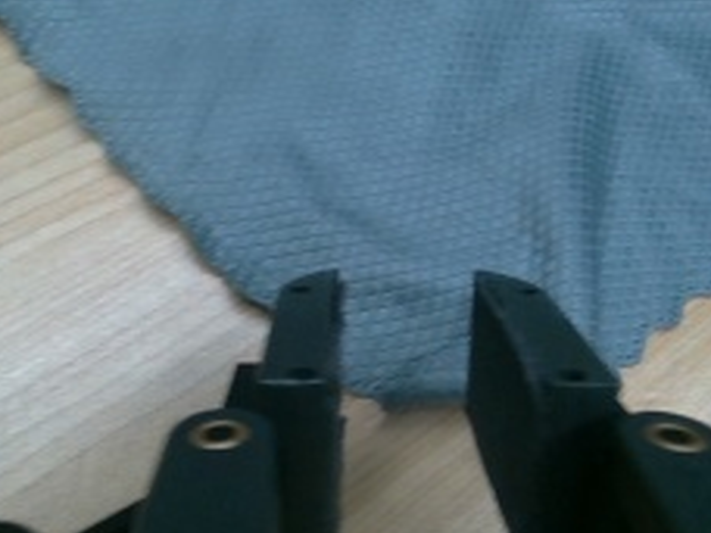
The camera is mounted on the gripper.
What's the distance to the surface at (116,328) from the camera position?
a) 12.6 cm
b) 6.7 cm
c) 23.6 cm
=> a
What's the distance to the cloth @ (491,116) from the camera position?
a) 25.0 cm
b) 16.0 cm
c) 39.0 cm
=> b
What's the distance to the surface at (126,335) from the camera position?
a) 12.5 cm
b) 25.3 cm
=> a
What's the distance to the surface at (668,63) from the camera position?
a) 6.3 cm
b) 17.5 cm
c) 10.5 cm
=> b
